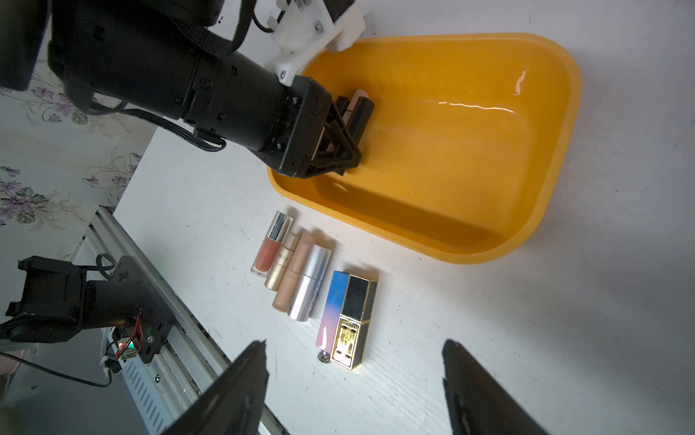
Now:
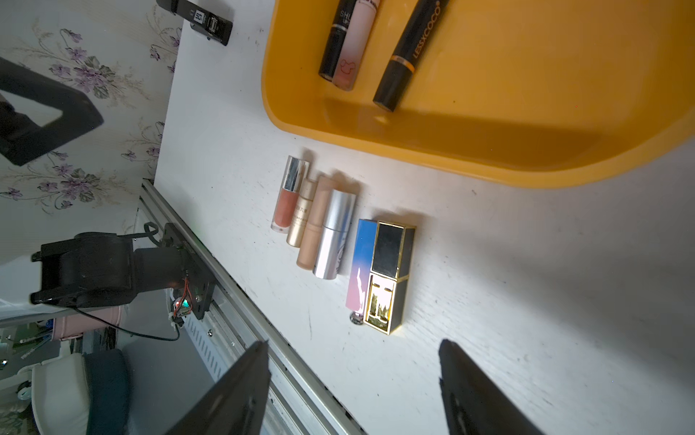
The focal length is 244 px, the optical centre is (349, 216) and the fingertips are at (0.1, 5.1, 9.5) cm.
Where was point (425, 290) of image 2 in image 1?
[382, 333]
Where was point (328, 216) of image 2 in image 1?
[307, 265]
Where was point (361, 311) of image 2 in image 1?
[328, 350]
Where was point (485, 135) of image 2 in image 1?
[428, 220]
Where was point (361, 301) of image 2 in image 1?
[329, 341]
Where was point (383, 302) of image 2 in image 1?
[348, 342]
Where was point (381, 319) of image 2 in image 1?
[346, 356]
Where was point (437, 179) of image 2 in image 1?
[394, 246]
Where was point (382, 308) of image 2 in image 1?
[348, 347]
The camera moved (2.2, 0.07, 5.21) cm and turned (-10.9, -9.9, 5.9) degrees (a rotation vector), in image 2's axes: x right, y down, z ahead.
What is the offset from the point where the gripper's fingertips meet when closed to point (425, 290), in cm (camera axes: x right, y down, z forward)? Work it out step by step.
Same point in image 1: (382, 333)
Lens distortion: small, but non-square pixels can throw off triangulation
Depth ~ 18.1 cm
Right of the camera ~ 5.6 cm
Down from the camera ~ 5.2 cm
From the fingertips = (right, down, depth) - fingertips = (5.6, 5.2, 18.1) - (0.1, 5.1, 9.5) = (5.5, 0.1, 8.6) cm
Would closing now pinch that exact spot? no
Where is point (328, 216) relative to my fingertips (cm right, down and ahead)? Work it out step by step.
Same point in image 1: (307, 265)
Lens distortion: small
Without the rotation = (307, 265) rotated by (10.9, 9.9, -5.9) degrees = (353, 219)
Shift in x = 353 - 328 = 25 px
Pixels from centre = 353 - 349 = 4 px
Depth = (focal length * move right - pixels from centre * move ahead) / shift = (244 * 2.2 - 4 * 5.21) / 25 = (536.8 - 20.84) / 25 = 515.96 / 25 = 20.6 cm
Right of the camera = (x - centre x) * depth / focal length = (328 - 349) * 20.6 / 244 = -1.8 cm
Down from the camera = (y - centre y) * depth / focal length = (216 - 216) * 20.6 / 244 = 0.0 cm
From the fingertips = (right, down, depth) - fingertips = (-1.8, 0.0, 20.6) - (0.1, 5.1, 9.5) = (-1.9, -5.1, 11.1) cm
Would closing now pinch that exact spot? no
